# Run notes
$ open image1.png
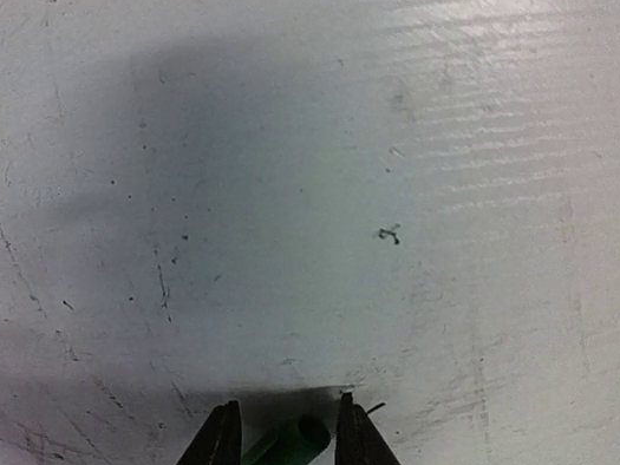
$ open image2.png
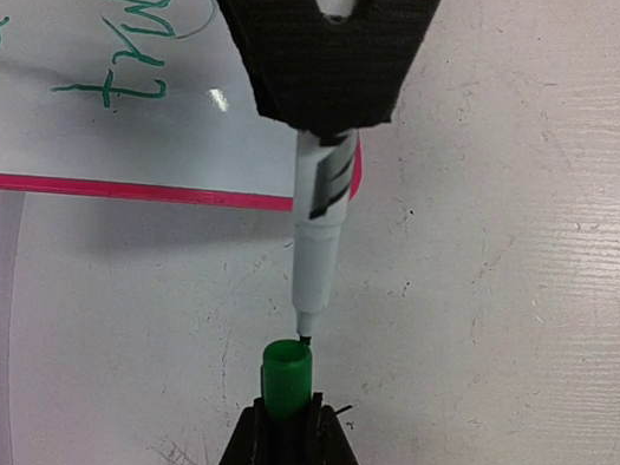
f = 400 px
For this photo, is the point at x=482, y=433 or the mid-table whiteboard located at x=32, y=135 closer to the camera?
The mid-table whiteboard located at x=32, y=135.
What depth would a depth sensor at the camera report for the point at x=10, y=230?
Roughly 18.9 inches.
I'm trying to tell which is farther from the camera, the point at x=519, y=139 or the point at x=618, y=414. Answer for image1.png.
The point at x=618, y=414.
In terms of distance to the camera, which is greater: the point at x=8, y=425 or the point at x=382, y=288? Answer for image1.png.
The point at x=8, y=425.
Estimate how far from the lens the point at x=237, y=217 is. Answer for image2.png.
Roughly 10.7 inches.
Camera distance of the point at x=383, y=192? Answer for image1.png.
Roughly 3.0 inches.
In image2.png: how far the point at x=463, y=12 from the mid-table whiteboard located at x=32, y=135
Roughly 9.7 inches.
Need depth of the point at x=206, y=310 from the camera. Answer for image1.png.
Roughly 3.5 inches.
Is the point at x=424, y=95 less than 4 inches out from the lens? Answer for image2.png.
No.
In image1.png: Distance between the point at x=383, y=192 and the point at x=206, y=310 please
Roughly 1.8 inches.
